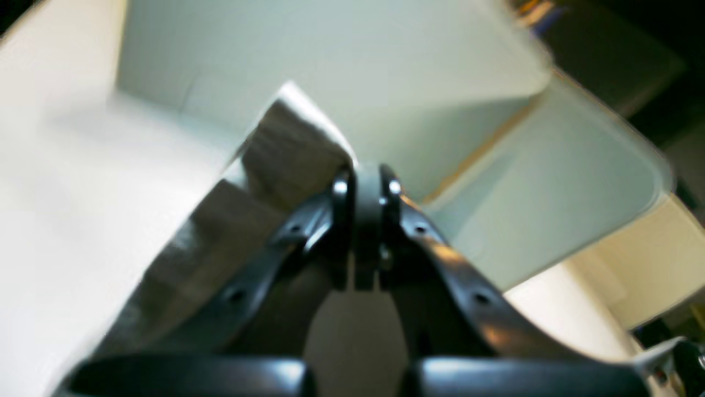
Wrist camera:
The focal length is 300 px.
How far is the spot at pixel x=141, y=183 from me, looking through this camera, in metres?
0.454 m.

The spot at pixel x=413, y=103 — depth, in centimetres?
64.2 cm.

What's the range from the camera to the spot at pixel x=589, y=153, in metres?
0.614 m.

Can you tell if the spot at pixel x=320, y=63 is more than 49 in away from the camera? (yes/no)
No.

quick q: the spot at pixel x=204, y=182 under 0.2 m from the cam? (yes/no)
No.

